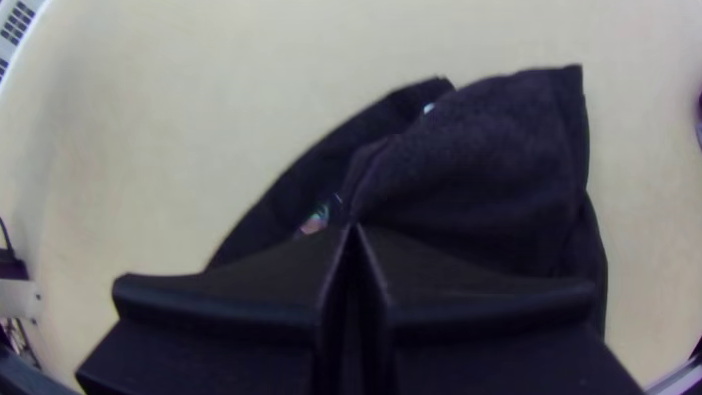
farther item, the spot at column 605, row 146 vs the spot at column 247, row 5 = The spot at column 247, row 5.
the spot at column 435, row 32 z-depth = 0.238m.
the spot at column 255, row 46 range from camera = 0.256m.
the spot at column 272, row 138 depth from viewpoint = 0.243m.
